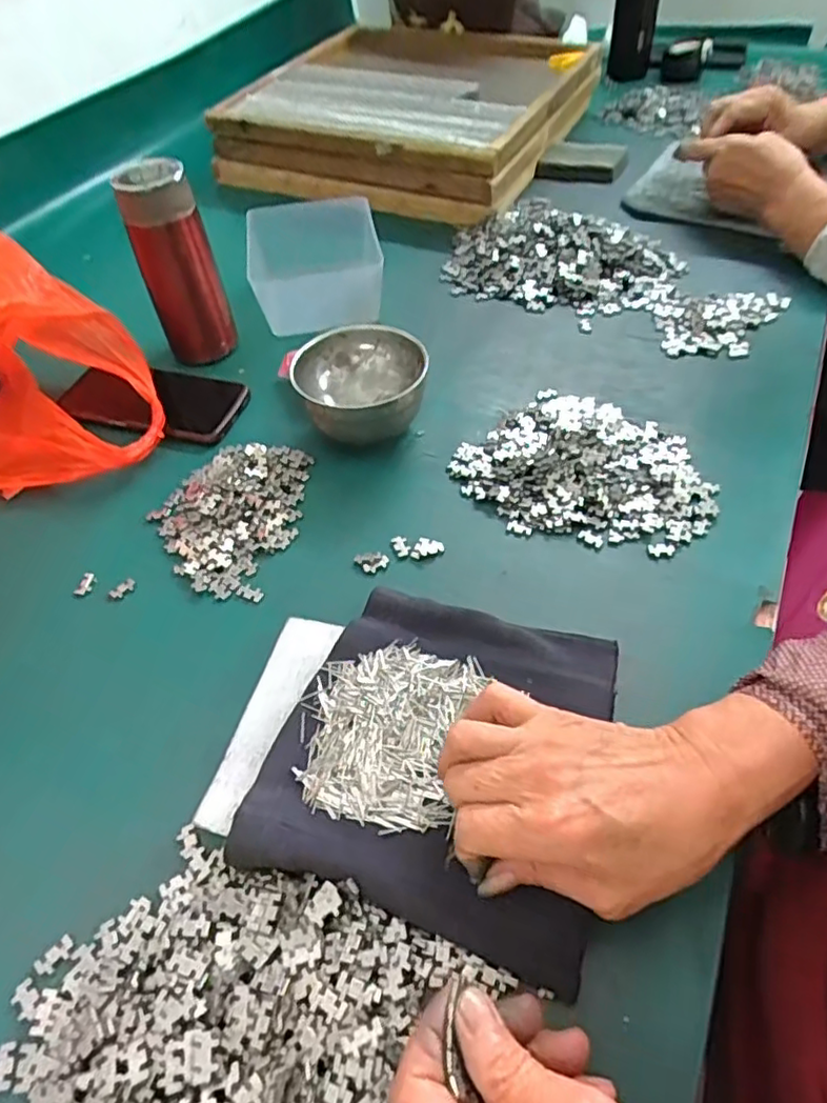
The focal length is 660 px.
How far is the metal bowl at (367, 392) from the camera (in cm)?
54.4
